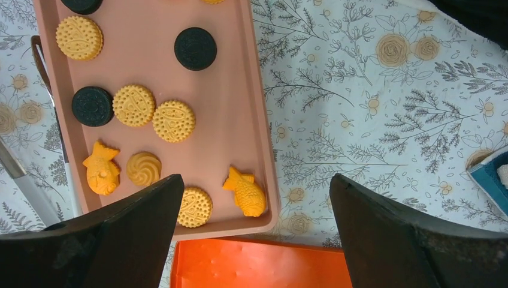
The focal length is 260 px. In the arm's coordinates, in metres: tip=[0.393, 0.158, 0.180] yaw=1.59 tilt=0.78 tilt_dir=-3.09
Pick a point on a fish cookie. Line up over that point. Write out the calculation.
Fish cookie: at (245, 192)
Where the gripper would land: (260, 150)
Gap right in the image: about -0.016 m
Gap up in the image: about -0.046 m
Image right, in the arm's axes = (cos(yaw), sin(yaw)) = (cos(1.59), sin(1.59)) = (-0.019, 1.000)
Image up, in the arm's axes = (-sin(yaw), cos(yaw)) = (-1.000, -0.019)
Move = gap right * image right + gap up * image up = -0.016 * (-0.019, 1.000) + (-0.046) * (-1.000, -0.019) = (0.046, -0.015) m
Goal = tip + move = (0.393, 0.158) + (0.046, -0.015) = (0.439, 0.143) m
Distance to move = sqrt(0.046^2 + (-0.015)^2) = 0.048 m
Lined up before the move (within 0.02 m)? 0.048 >= 0.02, so no
